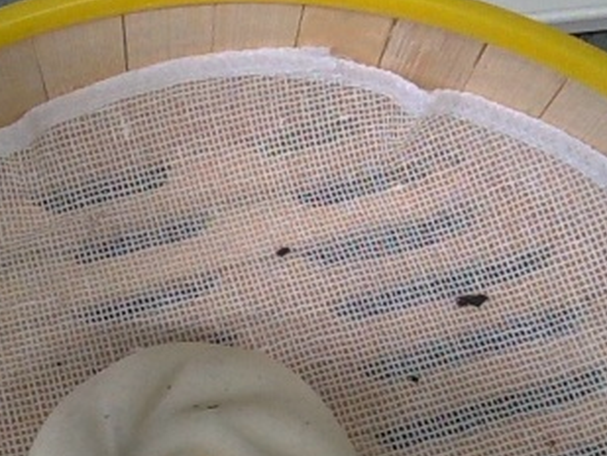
[request] What's the depth of the spot at (472, 313) in this frame?
[reply] 17 centimetres
[request] Find the depth of the spot at (399, 162).
[reply] 18 centimetres
[request] How far would I have to move to get from the spot at (386, 437) to the spot at (399, 162) in a straight line?
[reply] 6 centimetres
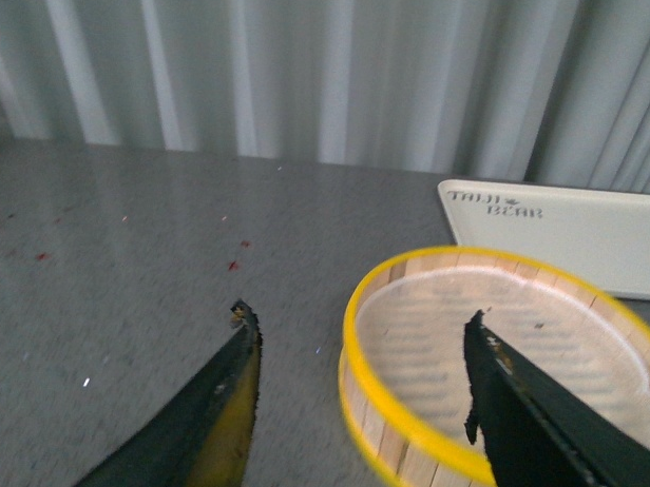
[request] What's the depth of the spot at (647, 365) in this frame?
[reply] 29 centimetres
[request] Find the depth of the spot at (132, 4).
[reply] 62 centimetres
[request] How far would I have to move to get from the spot at (233, 96) to the spot at (647, 365) in a straight line?
[reply] 63 centimetres
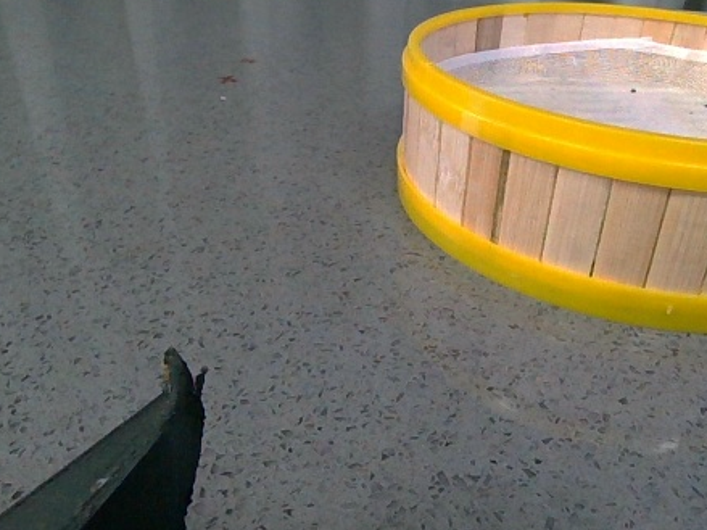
[request] What's the depth of the spot at (569, 227) in this frame?
[reply] 21 centimetres
[request] Find the depth of the spot at (21, 432).
[reply] 18 centimetres
[request] How far would I have to move to get from the spot at (414, 305) to the spot at (559, 248) in a straight line?
[reply] 5 centimetres
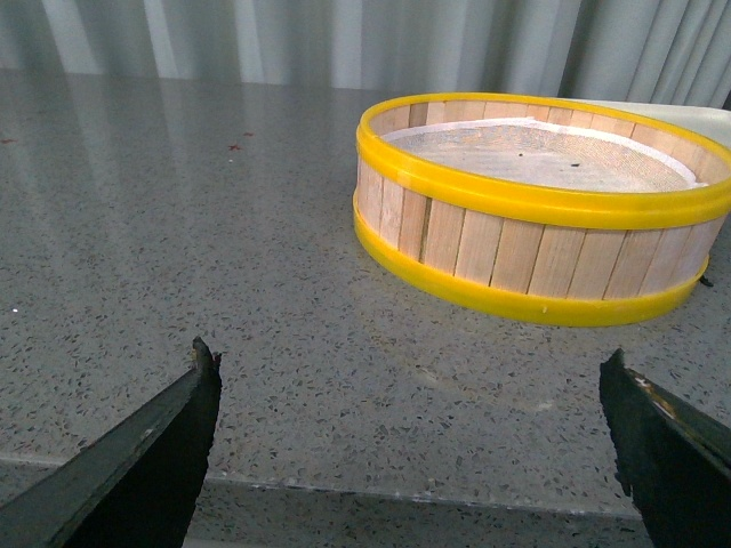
[request] What's the depth of the spot at (147, 24) in this frame?
[reply] 68 centimetres
[request] Find the depth of the spot at (388, 256).
[reply] 25 centimetres
[request] How far would I have to move to get from the spot at (199, 207) to the spot at (147, 24) in a straight line?
[reply] 53 centimetres
